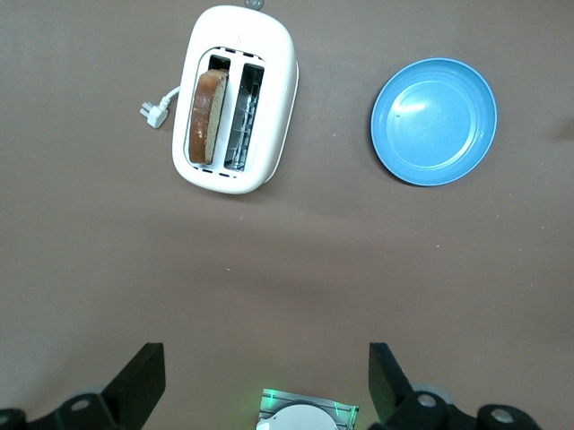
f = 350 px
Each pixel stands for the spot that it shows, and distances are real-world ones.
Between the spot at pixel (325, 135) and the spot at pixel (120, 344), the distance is 0.559 metres.
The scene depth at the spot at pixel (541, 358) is 0.660 metres.
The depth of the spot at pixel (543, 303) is 0.635 metres.
